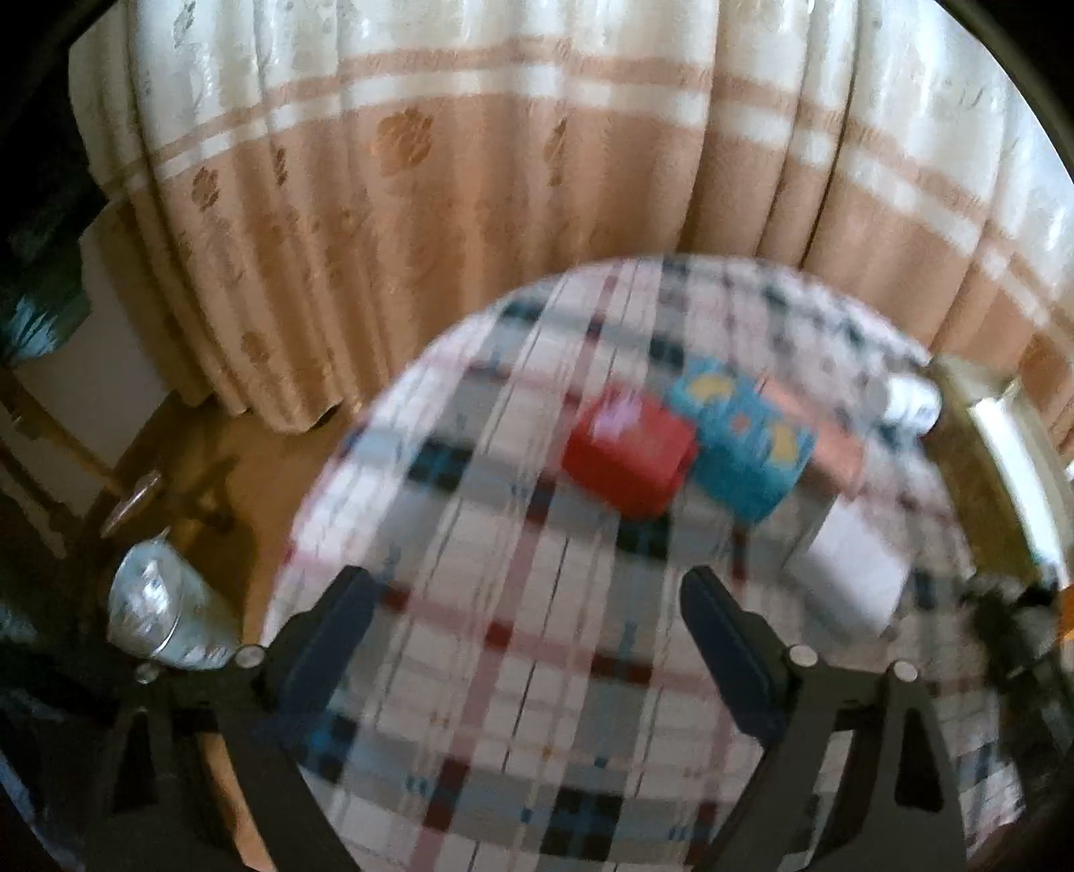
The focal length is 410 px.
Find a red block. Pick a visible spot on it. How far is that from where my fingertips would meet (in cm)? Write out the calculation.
Where the fingertips would meet: at (524, 565), depth ≈ 13.1 cm
Red block: at (628, 453), depth ≈ 13.4 cm
Ahead = object depth − fingertip depth = 13.4 − 13.1 = 0.3 cm
Right of the fingertips ≈ 3.5 cm
Down from the fingertips ≈ -3.6 cm
Straight-line distance = √(ahead² + right² + down²) = √(0.3² + 3.5² + (-3.6)²) = 5.0 cm
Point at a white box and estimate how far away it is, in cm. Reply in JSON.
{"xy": [846, 577], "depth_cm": 11.5}
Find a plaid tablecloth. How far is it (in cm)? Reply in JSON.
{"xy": [511, 671], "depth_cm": 11.4}
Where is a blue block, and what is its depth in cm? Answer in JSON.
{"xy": [746, 443], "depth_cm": 13.9}
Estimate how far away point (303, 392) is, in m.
0.773
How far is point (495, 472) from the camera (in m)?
0.156
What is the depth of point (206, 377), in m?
0.845
